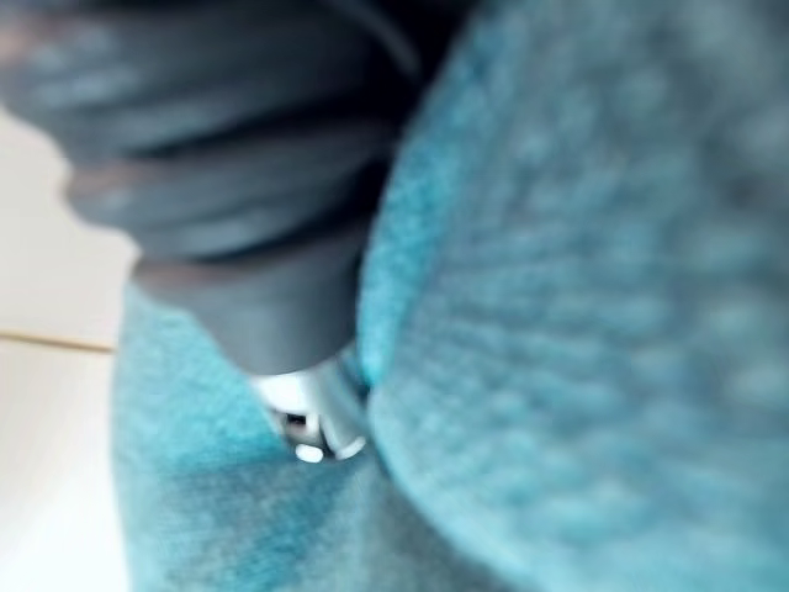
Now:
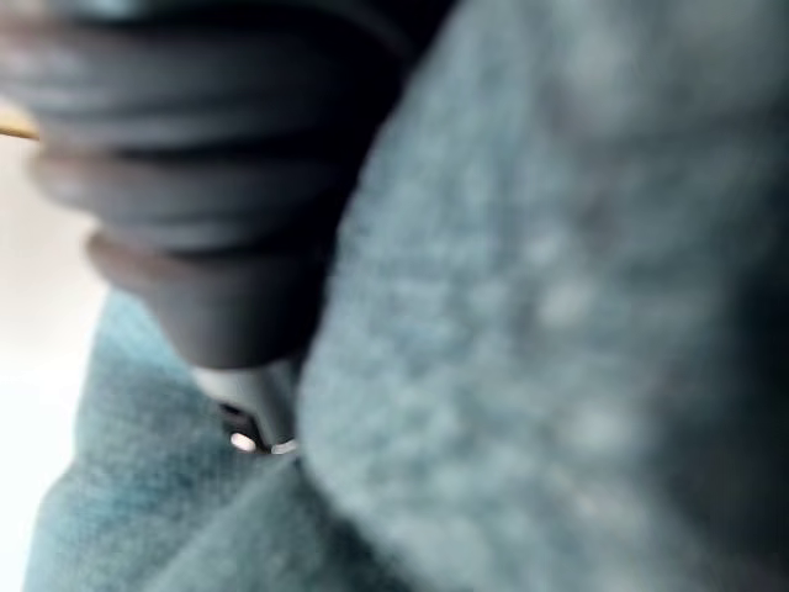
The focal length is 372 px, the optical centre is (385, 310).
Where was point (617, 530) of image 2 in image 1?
out of view
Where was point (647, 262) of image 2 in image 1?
out of view
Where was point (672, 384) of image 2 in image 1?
out of view
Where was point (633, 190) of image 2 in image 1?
out of view
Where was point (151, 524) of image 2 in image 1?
out of view
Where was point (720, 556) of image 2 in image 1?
out of view
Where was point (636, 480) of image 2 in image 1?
out of view
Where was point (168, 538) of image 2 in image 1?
out of view
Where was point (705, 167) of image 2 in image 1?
out of view
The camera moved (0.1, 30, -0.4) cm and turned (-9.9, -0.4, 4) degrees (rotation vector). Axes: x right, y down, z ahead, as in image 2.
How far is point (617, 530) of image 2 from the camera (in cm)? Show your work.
In image 1: out of view, so can't triangulate
Estimated depth ~ 3.1 cm
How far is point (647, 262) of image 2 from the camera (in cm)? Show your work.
In image 1: out of view, so can't triangulate
Estimated depth ~ 3.2 cm
